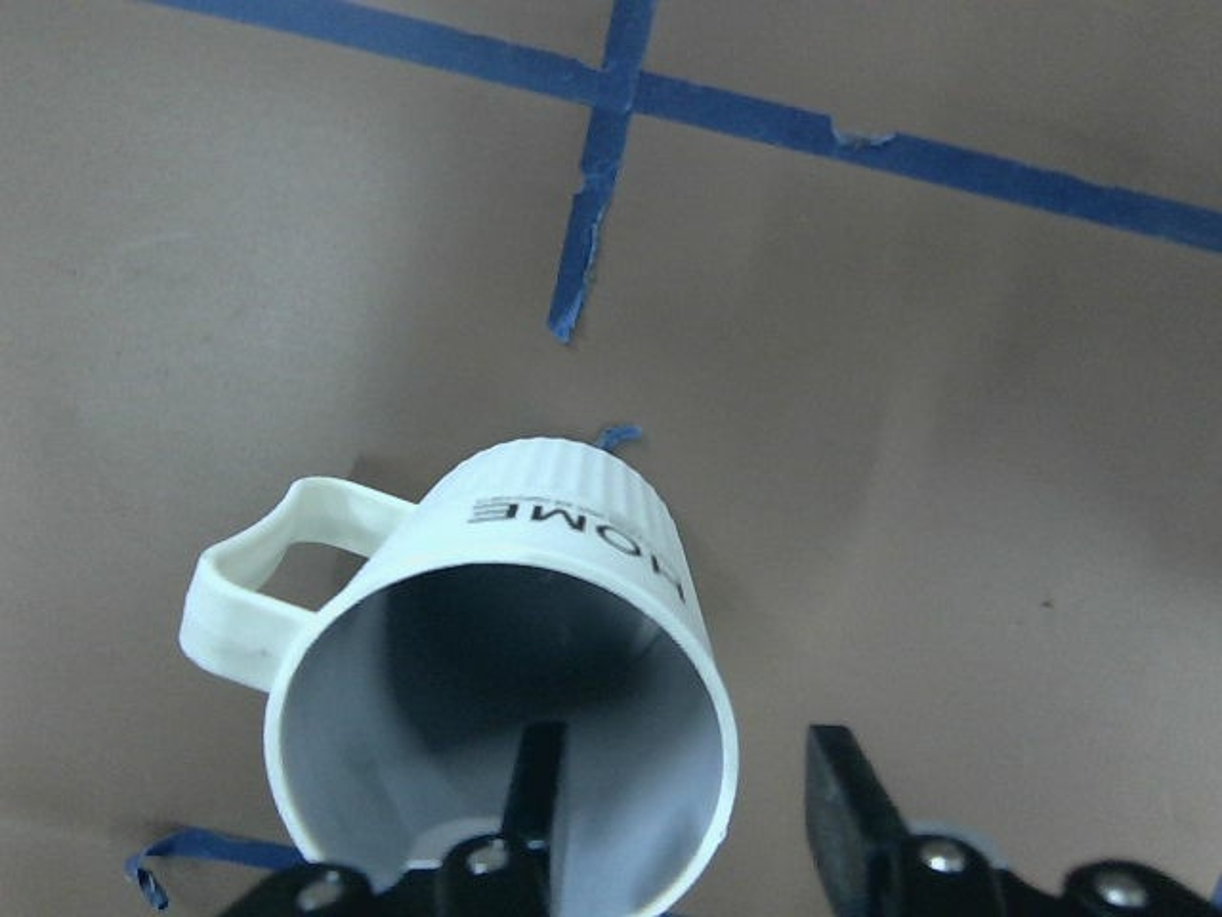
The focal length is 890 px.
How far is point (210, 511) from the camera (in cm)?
24.5
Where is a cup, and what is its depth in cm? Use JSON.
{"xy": [527, 597], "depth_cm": 25.1}
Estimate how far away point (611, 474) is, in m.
0.220
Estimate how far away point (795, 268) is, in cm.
23.0
